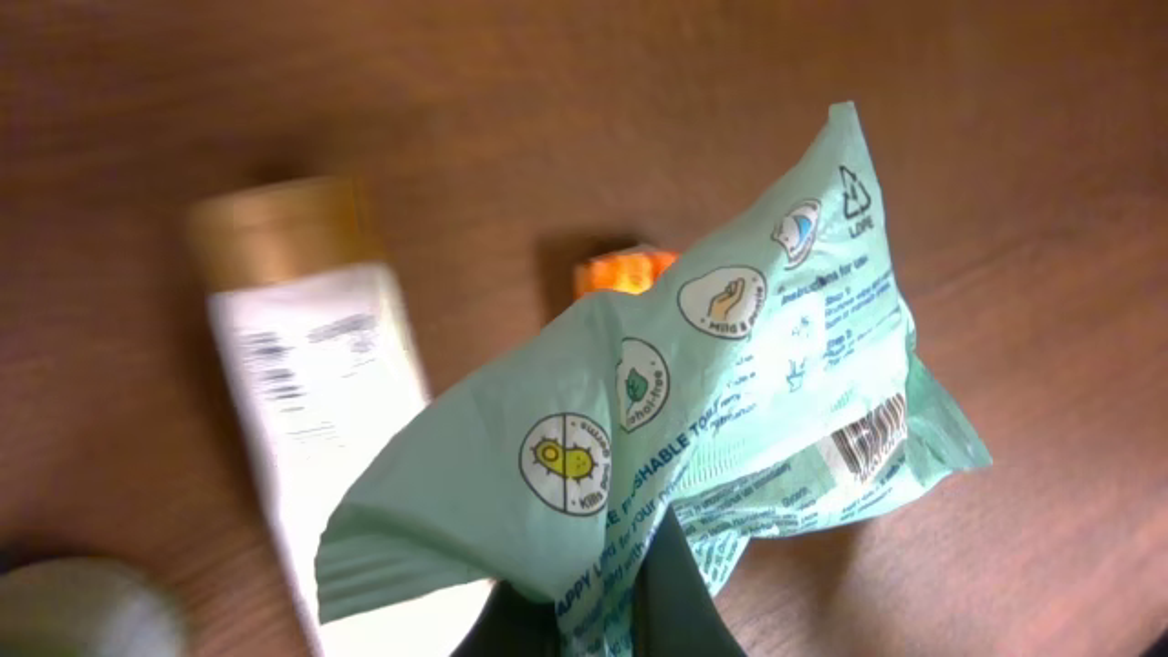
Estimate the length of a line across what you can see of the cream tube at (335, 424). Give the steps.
Real span ≈ 5.9 cm
Edge pixels: (248, 451), (426, 397)
Span in pixels = √((426 − 248)² + (451 − 397)²) = 186 px
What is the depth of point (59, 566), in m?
0.186
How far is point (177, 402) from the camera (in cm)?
19.9
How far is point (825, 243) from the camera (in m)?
0.091
